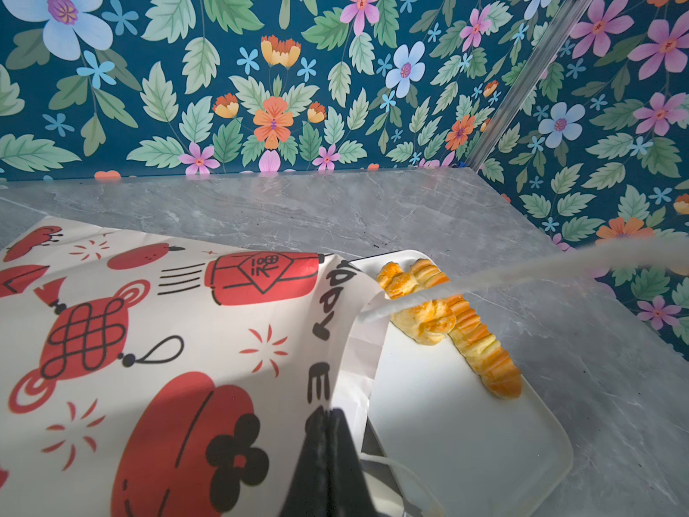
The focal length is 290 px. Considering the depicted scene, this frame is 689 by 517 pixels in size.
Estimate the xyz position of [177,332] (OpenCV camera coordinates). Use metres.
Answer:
(-0.082, 0.034, 0.137)

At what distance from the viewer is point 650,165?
1.904 ft

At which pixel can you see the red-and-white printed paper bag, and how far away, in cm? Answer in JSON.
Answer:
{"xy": [158, 335], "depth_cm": 13.7}

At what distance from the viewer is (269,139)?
0.52 m

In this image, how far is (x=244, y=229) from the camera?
416 mm

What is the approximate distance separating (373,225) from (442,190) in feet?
0.83

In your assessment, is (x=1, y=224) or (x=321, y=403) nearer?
(x=321, y=403)

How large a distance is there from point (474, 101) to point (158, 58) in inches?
25.62

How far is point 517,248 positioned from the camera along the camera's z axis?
0.61m

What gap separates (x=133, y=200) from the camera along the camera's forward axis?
0.39 meters

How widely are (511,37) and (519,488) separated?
0.74 metres

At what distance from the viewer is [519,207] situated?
787 mm

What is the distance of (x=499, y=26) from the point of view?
0.59 meters

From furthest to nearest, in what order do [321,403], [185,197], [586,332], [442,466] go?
[586,332] → [185,197] → [442,466] → [321,403]

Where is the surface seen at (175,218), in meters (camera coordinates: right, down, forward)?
(-0.236, -0.052, 0.391)

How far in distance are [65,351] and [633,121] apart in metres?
0.88

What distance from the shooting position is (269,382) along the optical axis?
12.1 cm

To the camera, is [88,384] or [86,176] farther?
[86,176]
